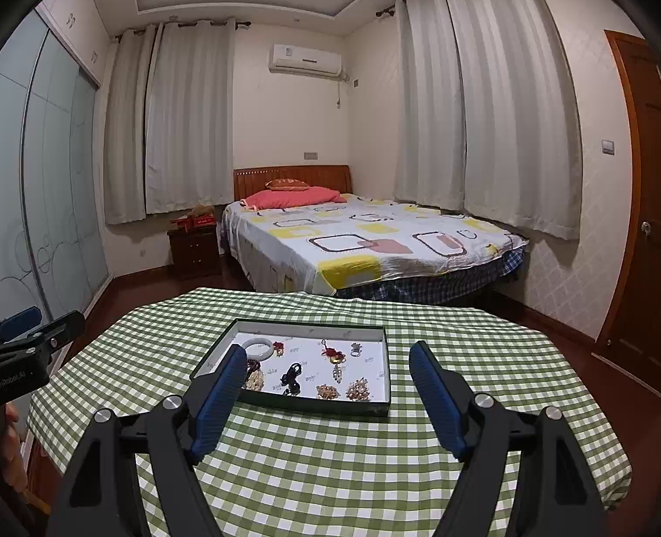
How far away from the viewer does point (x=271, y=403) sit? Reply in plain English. I'd estimate 0.37 m.
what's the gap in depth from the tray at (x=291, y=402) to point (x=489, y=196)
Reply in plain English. 1.18 m farther.
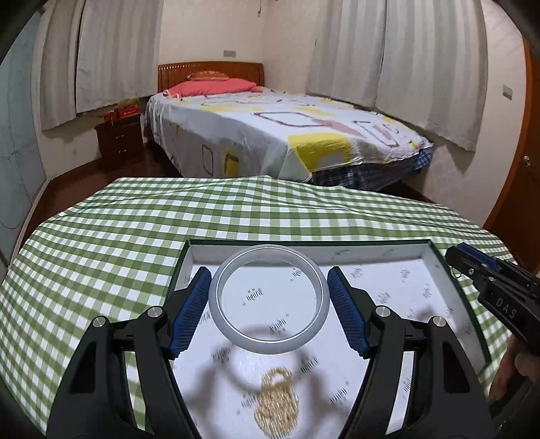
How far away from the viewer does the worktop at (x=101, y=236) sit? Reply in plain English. I'd estimate 0.25 m.
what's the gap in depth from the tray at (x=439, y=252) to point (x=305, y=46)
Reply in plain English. 1.47 m farther.
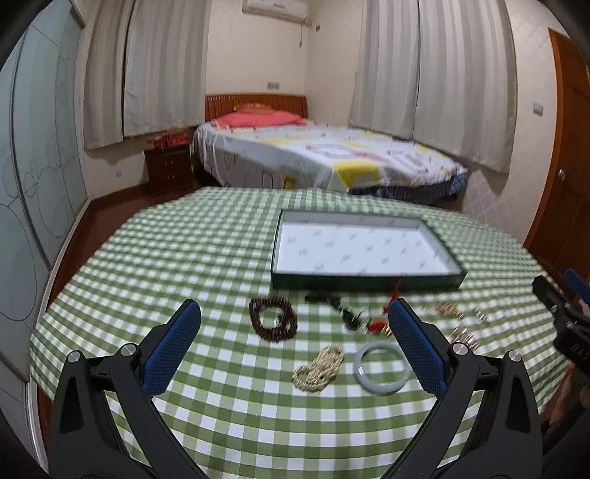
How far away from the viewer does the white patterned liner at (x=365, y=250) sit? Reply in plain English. I'd estimate 0.42 m.
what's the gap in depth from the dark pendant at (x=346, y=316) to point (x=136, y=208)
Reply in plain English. 1.42 m farther.
